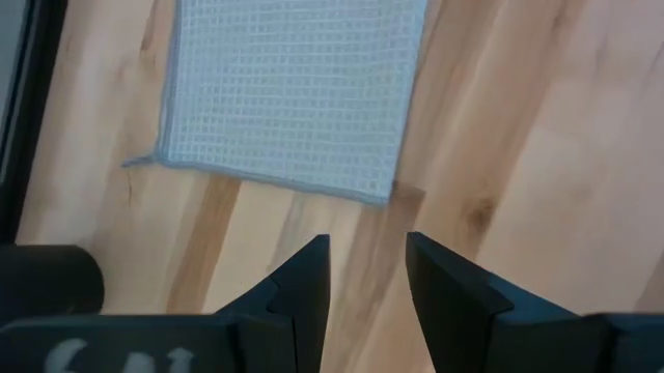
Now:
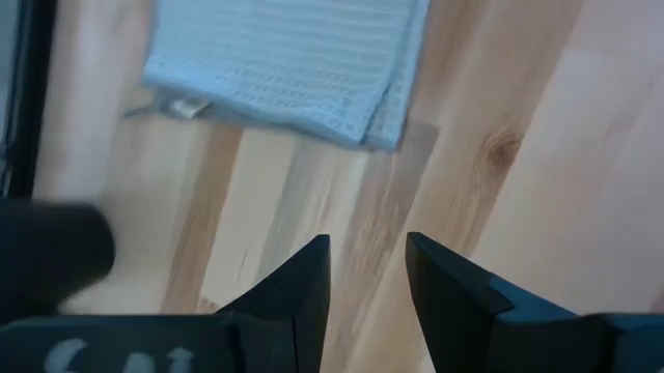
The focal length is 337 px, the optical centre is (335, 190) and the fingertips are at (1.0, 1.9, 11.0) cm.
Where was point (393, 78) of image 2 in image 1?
[382, 143]
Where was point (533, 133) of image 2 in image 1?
[509, 195]
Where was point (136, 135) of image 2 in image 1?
[133, 182]
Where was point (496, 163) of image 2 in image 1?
[475, 225]
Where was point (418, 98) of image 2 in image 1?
[405, 166]
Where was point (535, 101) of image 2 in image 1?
[509, 171]
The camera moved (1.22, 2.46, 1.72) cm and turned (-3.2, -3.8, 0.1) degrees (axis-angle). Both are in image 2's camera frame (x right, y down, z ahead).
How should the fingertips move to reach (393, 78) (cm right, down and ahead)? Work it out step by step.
Same point in image 1: (382, 143)
Lens distortion: small
Without the rotation = (382, 143) rotated by (3.2, 3.8, -0.1) degrees = (405, 123)
Parallax in y = 123 − 78 = 45 px
Pixels from centre = 123 − 190 = -67 px
Depth = (focal length × move down − pixels from centre × move ahead) / parallax = (337 × 2.46 − (-67) × 1.72) / 45 = (829.02 − (-115.24)) / 45 = 944.26 / 45 = 21.0 cm
Right of the camera = (x − centre x) × depth / focal length = (393 − 335) × 21.0 / 337 = 3.6 cm
Down from the camera = (y − centre y) × depth / focal length = (78 − 190) × 21.0 / 337 = -7.0 cm
Offset = (right, down, depth) − fingertips = (3.6, -7.0, 21.0) − (1.0, 1.9, 11.0) = (2.6, -8.9, 10.0) cm
Is that point where the fingertips would close? no
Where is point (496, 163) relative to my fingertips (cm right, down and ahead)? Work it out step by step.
Same point in image 1: (475, 225)
Lens distortion: small
Without the rotation = (475, 225) rotated by (3.2, 3.8, -0.1) degrees = (501, 207)
Parallax in y = 207 − 163 = 44 px
Pixels from centre = 207 − 190 = 17 px
Depth = (focal length × move down − pixels from centre × move ahead) / parallax = (337 × 2.46 − 17 × 1.72) / 44 = (829.02 − 29.24) / 44 = 799.78 / 44 = 18.2 cm
Right of the camera = (x − centre x) × depth / focal length = (496 − 335) × 18.2 / 337 = 8.7 cm
Down from the camera = (y − centre y) × depth / focal length = (163 − 190) × 18.2 / 337 = -1.5 cm
Offset = (right, down, depth) − fingertips = (8.7, -1.5, 18.2) − (1.0, 1.9, 11.0) = (7.7, -3.4, 7.2) cm
Is that point where the fingertips would close? no
